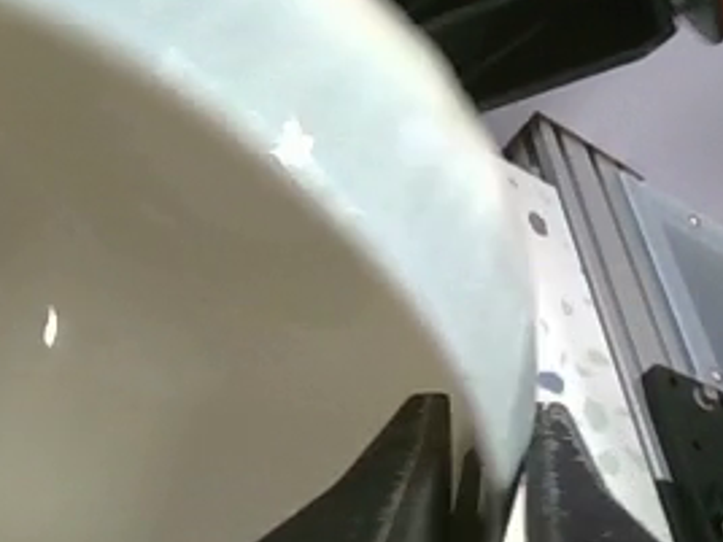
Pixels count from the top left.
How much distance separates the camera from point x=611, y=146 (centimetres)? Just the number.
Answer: 67.9
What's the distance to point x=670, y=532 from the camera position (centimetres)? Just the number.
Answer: 45.3
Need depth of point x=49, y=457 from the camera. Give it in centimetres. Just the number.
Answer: 19.8
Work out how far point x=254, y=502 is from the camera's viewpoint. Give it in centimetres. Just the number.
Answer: 18.3
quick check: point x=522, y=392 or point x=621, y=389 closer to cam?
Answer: point x=522, y=392
